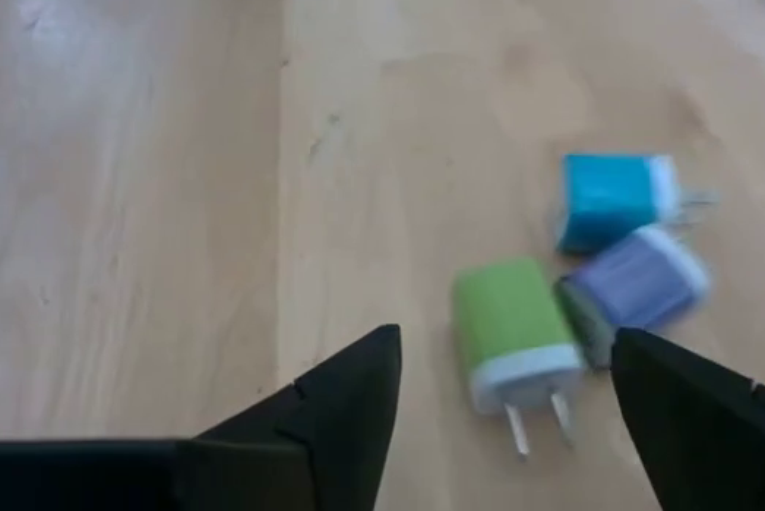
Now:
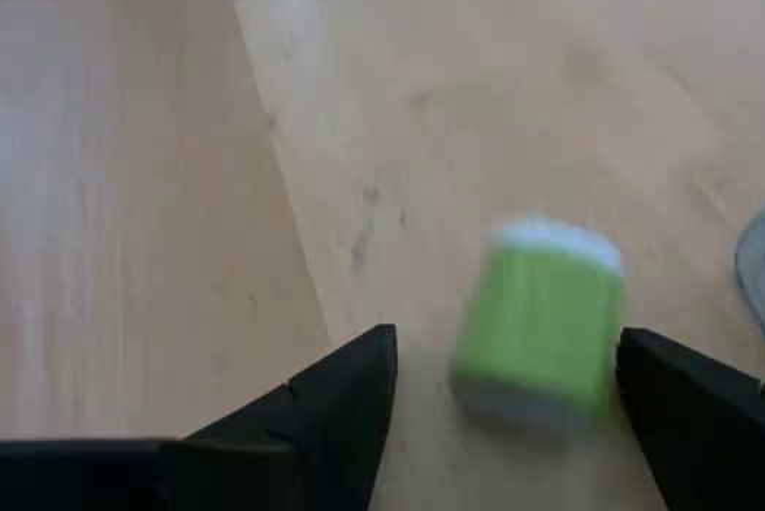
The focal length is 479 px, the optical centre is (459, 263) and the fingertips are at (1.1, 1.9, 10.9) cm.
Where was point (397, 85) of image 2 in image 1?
[377, 55]
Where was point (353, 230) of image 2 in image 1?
[314, 136]
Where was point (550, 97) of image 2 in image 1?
[481, 78]
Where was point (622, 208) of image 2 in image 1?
[500, 157]
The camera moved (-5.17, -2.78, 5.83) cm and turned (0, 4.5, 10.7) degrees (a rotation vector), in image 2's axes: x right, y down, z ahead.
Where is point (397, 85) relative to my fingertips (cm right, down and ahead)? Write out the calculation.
Match in image 1: (377, 55)
Lens distortion: small
Corrected for the turn = (377, 55) rotated by (0, -4.5, -10.7) degrees = (300, 74)
Disparity in x = 300 − 397 = -97 px
Pixels from centre = 300 − 459 = -159 px
Depth = (focal length × move right − pixels from centre × move ahead) ÷ disparity = (479 × (-5.17) − (-159) × 5.83) ÷ (-97) = (-2476.43 − (-926.97)) ÷ (-97) = -1549.46 ÷ (-97) = 16.0 cm
Right of the camera = (x − centre x) × depth ÷ focal length = (397 − 459) × 16.0 ÷ 479 = -2.1 cm
Down from the camera = (y − centre y) × depth ÷ focal length = (85 − 263) × 16.0 ÷ 479 = -5.9 cm
Offset = (right, down, depth) − fingertips = (-2.1, -5.9, 16.0) − (1.1, 1.9, 10.9) = (-3.2, -7.8, 5.1) cm
If I closed now, would that point be between the fingertips? no
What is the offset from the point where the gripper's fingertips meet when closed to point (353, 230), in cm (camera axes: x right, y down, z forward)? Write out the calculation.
Match in image 1: (314, 136)
Lens distortion: small
Corrected for the turn = (314, 136) rotated by (0, -4.5, -10.7) degrees = (250, 166)
Disparity in x = 250 − 353 = -103 px
Pixels from centre = 250 − 459 = -209 px
Depth = (focal length × move right − pixels from centre × move ahead) ÷ disparity = (479 × (-5.17) − (-209) × 5.83) ÷ (-103) = (-2476.43 − (-1218.47)) ÷ (-103) = -1257.96 ÷ (-103) = 12.2 cm
Right of the camera = (x − centre x) × depth ÷ focal length = (353 − 459) × 12.2 ÷ 479 = -2.7 cm
Down from the camera = (y − centre y) × depth ÷ focal length = (230 − 263) × 12.2 ÷ 479 = -0.8 cm
Offset = (right, down, depth) − fingertips = (-2.7, -0.8, 12.2) − (1.1, 1.9, 10.9) = (-3.8, -2.7, 1.3) cm
If I closed now, would that point be between the fingertips? no
